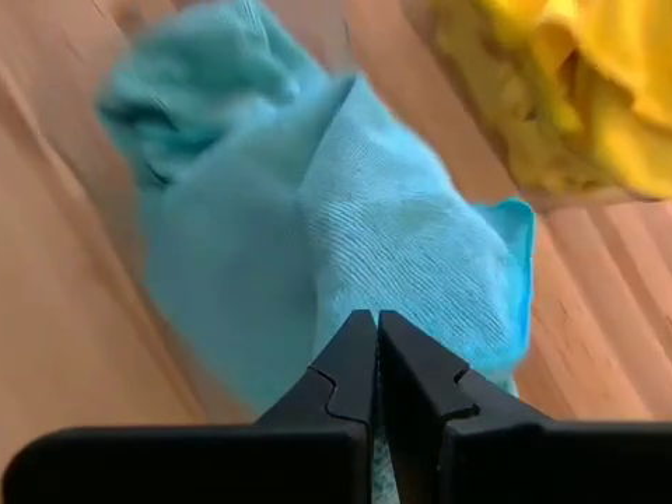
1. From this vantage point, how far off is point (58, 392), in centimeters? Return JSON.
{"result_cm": 31.4}
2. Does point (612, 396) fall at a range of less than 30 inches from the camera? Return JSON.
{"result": true}
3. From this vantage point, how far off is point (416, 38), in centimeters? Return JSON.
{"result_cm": 38.4}
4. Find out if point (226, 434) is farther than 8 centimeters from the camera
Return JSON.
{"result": false}
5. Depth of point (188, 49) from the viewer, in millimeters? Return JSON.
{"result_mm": 275}
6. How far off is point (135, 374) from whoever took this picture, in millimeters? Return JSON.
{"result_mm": 323}
